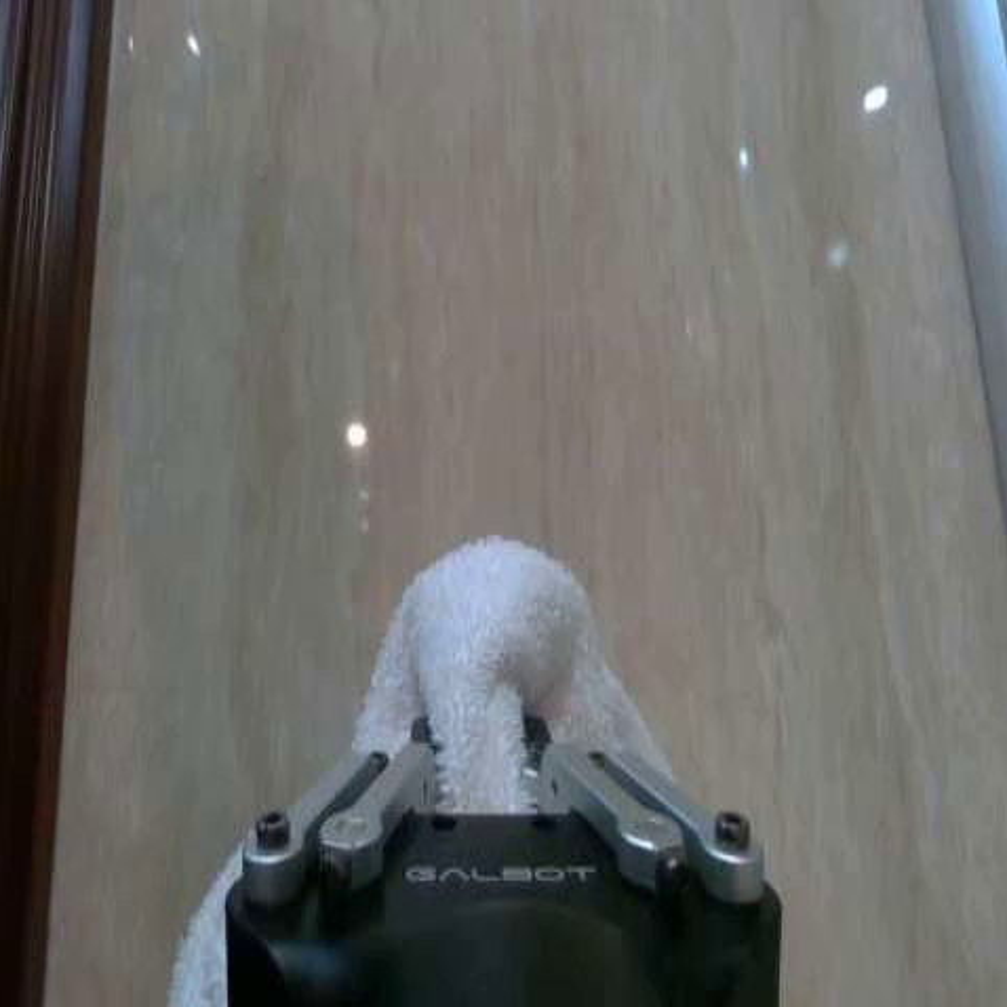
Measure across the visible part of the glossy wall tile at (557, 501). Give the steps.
Physical size: about 54.2 cm
Opposite edges: (83, 501), (997, 501)
Size in the image = 997 - 83 = 914 px
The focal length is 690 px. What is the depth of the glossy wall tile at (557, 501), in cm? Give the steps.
Depth = focal length * physical size / size in the image = 690 * 54.2 / 914 = 40.9 cm
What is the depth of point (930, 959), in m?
0.362
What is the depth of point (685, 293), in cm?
42.5
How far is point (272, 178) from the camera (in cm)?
42.7
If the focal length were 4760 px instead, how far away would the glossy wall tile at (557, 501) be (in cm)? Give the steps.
Depth = focal length * physical size / size in the image = 4760 * 54.2 / 914 = 282.3 cm
